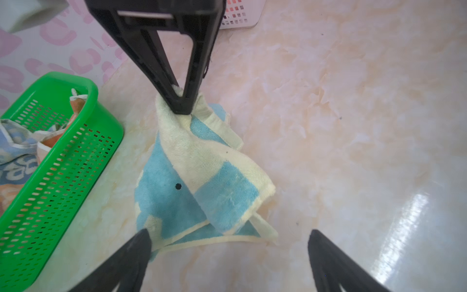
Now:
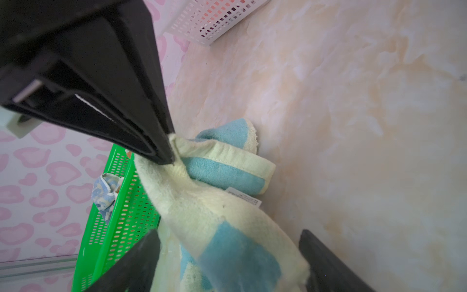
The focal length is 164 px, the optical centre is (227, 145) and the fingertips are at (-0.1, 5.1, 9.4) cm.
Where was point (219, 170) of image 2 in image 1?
[208, 134]
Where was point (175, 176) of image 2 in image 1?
[184, 127]
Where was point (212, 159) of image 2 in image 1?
[206, 124]
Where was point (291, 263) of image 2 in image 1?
[265, 190]
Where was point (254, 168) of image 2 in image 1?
[231, 141]
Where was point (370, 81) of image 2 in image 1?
[304, 107]
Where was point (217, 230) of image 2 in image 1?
[222, 166]
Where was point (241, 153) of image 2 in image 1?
[225, 127]
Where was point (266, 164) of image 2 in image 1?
[239, 140]
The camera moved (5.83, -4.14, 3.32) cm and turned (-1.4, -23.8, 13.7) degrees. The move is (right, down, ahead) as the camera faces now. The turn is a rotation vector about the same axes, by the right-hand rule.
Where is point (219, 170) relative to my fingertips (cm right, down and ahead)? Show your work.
Same point in image 1: (208, 134)
Lens distortion: small
Corrected for the turn = (208, 134) rotated by (1.4, 23.8, -13.7) degrees = (274, 126)
Parallax in x = 274 - 219 = 55 px
Pixels from centre = 274 - 227 = 47 px
Depth = (focal length * move right - pixels from centre * move ahead) / parallax = (164 * 5.83 - 47 * 3.32) / 55 = (956.12 - 156.04) / 55 = 800.08 / 55 = 14.5 cm
Right of the camera = (x - centre x) * depth / focal length = (219 - 227) * 14.5 / 164 = -0.7 cm
Down from the camera = (y - centre y) * depth / focal length = (170 - 145) * 14.5 / 164 = 2.2 cm
From the fingertips = (right, down, depth) - fingertips = (-0.7, 2.2, 14.5) - (-0.1, 5.1, 9.4) = (-0.6, -2.9, 5.1) cm
Is that point where the fingertips would close? no
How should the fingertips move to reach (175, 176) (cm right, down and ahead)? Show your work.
Same point in image 1: (184, 127)
Lens distortion: small
Corrected for the turn = (184, 127) rotated by (1.4, 23.8, -13.7) degrees = (249, 126)
Parallax in x = 249 - 175 = 74 px
Pixels from centre = 249 - 227 = 22 px
Depth = (focal length * move right - pixels from centre * move ahead) / parallax = (164 * 5.83 - 22 * 3.32) / 74 = (956.12 - 73.04) / 74 = 883.08 / 74 = 11.9 cm
Right of the camera ~ -3.8 cm
Down from the camera ~ 2.1 cm
From the fingertips = (right, down, depth) - fingertips = (-3.8, 2.1, 11.9) - (-0.1, 5.1, 9.4) = (-3.7, -3.0, 2.5) cm
Is that point where the fingertips would close? no
